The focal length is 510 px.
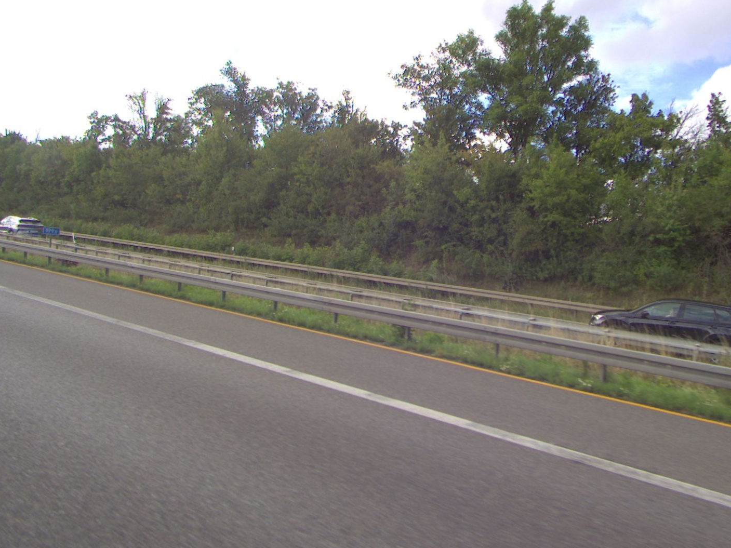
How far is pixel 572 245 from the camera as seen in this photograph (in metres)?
24.8

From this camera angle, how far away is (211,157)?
43909mm

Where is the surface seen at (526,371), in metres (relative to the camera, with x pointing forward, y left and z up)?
(8.94, -2.87, -1.67)

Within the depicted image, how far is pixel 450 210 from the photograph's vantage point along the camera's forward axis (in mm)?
30373

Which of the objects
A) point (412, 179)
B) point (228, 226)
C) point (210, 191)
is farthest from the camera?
point (210, 191)

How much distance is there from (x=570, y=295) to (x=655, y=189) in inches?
254

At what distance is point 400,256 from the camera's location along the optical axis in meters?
30.1

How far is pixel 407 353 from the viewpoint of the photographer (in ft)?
31.6

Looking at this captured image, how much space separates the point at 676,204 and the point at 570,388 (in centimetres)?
1873

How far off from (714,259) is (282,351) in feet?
74.0

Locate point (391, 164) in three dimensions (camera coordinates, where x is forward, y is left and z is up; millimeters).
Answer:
(33190, -1763, 6825)

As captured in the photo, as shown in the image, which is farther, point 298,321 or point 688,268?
point 688,268

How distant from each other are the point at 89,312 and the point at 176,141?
5804cm

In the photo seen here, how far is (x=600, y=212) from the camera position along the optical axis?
25.8 m

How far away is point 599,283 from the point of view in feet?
78.0

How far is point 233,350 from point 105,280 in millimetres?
11388

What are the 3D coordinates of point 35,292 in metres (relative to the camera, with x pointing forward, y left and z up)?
(12.01, 7.27, -0.40)

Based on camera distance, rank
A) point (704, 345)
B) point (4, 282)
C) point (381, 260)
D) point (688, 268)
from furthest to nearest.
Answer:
point (381, 260), point (688, 268), point (4, 282), point (704, 345)

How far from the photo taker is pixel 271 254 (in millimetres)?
32717

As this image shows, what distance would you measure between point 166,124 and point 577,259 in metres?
62.8

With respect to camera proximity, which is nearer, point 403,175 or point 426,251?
point 426,251

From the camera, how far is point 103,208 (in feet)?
162

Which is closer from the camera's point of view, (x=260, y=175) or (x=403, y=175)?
(x=403, y=175)
